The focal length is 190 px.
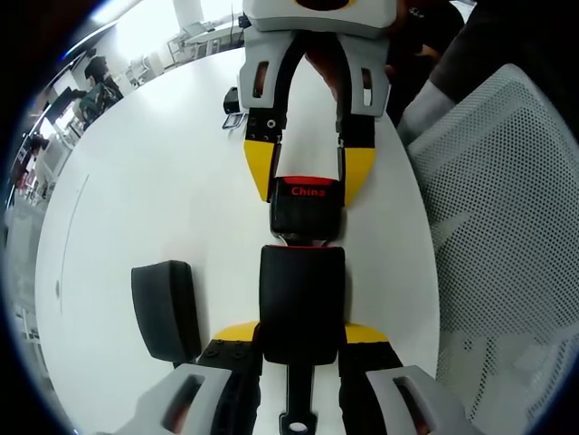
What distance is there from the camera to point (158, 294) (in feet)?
0.335

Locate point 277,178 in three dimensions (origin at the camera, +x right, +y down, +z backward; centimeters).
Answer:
(-1.6, -3.7, -13.2)

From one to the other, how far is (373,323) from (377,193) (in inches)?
4.24

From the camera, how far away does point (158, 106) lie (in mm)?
228

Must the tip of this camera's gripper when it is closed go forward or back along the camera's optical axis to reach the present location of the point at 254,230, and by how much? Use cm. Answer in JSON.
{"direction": "forward", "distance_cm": 3.1}

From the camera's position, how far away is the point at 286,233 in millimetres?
128

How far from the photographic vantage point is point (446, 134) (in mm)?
135

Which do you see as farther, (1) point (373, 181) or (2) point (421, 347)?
(1) point (373, 181)

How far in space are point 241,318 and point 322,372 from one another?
72 mm

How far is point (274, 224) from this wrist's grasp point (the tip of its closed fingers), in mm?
67

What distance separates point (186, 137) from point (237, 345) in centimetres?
23.1

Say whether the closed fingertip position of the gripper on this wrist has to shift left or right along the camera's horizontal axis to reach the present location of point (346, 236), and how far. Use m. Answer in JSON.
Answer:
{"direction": "right", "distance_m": 0.033}

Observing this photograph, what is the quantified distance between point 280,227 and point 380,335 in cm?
9.0

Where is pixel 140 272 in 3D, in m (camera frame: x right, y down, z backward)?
(-0.120, 0.031, -0.106)

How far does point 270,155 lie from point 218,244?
7.9 centimetres

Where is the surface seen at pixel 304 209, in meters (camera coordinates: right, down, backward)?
(0.003, -0.014, -0.127)

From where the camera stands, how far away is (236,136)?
0.182 metres

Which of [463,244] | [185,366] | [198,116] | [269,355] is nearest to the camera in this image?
[185,366]

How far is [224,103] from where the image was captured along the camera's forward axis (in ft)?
0.602

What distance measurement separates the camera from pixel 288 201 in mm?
128

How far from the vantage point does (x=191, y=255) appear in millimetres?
140

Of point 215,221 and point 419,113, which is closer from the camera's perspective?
point 215,221

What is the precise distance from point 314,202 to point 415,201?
0.103m

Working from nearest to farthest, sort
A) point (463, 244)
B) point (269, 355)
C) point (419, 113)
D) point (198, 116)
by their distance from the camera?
point (269, 355)
point (463, 244)
point (419, 113)
point (198, 116)

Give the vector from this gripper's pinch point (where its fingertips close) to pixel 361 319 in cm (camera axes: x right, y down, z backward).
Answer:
(4.2, 0.5, -0.8)

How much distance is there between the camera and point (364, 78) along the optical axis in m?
0.088
